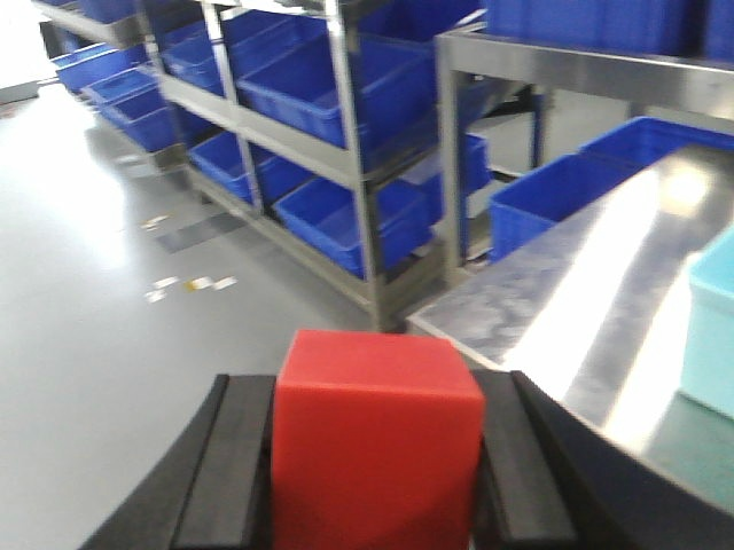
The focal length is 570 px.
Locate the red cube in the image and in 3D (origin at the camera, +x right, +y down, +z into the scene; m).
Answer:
(373, 440), at (0.001, 0.029, 0.089)

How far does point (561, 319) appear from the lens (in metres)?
0.50

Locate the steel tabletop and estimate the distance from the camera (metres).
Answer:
(549, 303), 0.525 metres

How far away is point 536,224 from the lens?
1130 millimetres

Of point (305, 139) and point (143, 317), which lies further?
point (143, 317)

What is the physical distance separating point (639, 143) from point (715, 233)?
3.415 ft

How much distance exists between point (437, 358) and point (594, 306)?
0.46 m

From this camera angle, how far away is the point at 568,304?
521 mm

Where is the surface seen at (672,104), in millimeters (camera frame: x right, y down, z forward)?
(414, -206, 770)

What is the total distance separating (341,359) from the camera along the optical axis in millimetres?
97

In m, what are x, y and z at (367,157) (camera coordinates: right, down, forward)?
(0.004, -0.239, 1.361)

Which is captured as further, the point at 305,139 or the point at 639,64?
the point at 305,139

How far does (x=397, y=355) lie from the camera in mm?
100

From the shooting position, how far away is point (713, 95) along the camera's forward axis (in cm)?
72.8

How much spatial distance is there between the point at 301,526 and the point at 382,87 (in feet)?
4.44

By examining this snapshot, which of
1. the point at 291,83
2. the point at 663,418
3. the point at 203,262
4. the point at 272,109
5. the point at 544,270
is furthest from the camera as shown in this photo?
the point at 203,262

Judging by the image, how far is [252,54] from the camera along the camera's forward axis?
195.1 cm

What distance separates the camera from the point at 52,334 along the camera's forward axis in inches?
71.54

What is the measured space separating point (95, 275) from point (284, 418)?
87.94 inches
